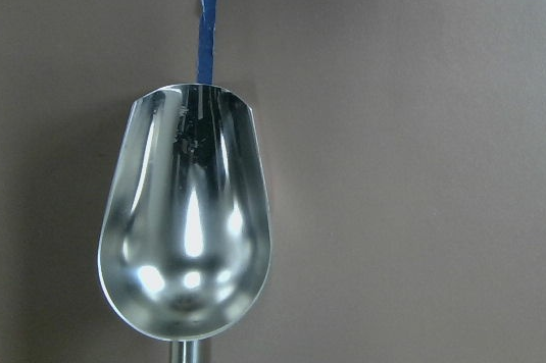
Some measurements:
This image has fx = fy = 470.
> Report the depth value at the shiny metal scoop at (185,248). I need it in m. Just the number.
0.281
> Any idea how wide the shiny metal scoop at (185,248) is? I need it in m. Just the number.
0.095
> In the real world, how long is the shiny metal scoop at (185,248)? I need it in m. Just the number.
0.153
